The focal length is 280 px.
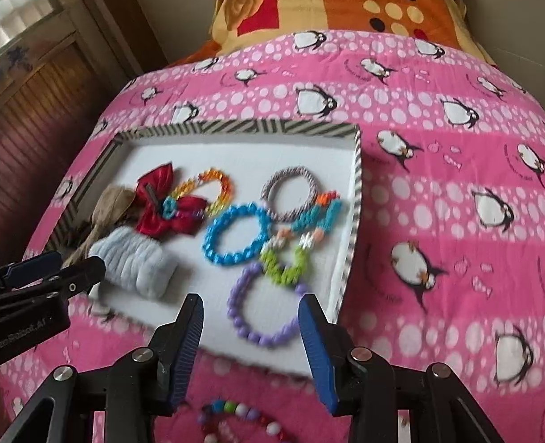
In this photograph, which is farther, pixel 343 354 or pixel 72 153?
pixel 72 153

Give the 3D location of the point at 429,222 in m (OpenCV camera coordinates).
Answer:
(0.143, 0.000, 0.220)

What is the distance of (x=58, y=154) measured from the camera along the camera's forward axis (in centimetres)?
46.4

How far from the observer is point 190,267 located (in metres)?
0.237

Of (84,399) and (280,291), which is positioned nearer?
(84,399)

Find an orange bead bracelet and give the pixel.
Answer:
(217, 188)

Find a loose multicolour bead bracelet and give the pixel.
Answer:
(244, 437)

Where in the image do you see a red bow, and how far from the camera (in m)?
(156, 183), 0.285 m

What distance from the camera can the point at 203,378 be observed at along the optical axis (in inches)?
7.18

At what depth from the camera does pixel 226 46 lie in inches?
18.76

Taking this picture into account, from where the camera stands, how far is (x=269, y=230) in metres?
0.237

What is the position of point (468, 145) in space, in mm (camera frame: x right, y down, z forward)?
(229, -89, 250)

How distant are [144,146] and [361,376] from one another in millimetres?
388

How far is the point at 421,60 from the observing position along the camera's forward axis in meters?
0.314

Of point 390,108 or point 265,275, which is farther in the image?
point 390,108

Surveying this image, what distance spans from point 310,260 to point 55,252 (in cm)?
21.7

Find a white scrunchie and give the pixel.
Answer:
(137, 266)

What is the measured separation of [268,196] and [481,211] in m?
0.219

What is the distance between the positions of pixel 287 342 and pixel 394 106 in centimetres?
29.2

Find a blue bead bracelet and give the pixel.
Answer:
(236, 239)

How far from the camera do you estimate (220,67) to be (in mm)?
414

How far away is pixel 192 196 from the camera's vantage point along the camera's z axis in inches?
10.70

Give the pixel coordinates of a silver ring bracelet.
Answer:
(290, 192)
